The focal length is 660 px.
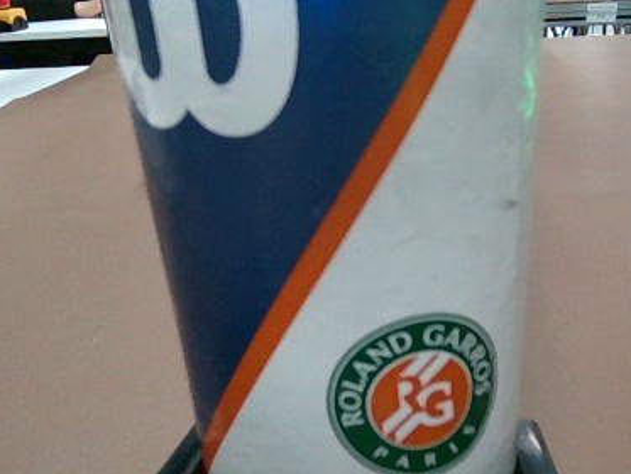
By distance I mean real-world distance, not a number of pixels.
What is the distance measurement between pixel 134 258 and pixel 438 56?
385mm

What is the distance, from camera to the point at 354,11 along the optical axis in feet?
0.25

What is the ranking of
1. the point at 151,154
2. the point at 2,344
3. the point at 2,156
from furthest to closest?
the point at 2,156, the point at 2,344, the point at 151,154

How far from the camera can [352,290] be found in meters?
0.09

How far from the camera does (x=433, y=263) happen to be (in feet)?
0.30

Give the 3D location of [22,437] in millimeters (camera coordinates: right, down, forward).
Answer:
(-120, 83, 292)

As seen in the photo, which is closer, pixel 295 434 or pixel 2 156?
pixel 295 434

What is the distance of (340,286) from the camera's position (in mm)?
94

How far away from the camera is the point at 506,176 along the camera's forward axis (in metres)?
0.09

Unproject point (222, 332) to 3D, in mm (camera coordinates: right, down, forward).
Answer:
(-14, 15, 106)

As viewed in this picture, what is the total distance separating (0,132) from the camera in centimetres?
77.9

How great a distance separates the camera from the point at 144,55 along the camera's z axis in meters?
0.09

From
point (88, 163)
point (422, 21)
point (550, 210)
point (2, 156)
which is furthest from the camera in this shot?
point (2, 156)

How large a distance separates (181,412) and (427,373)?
21.3 cm

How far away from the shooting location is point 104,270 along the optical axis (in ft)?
1.41

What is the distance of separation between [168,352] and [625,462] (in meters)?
0.22

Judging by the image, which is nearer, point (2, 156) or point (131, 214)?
point (131, 214)

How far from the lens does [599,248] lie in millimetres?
384

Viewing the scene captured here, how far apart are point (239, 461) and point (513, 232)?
6.1cm

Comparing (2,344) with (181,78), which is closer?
(181,78)

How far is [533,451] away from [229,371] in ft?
0.23

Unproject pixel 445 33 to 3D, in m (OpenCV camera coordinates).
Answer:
(0.016, -0.026, 0.081)
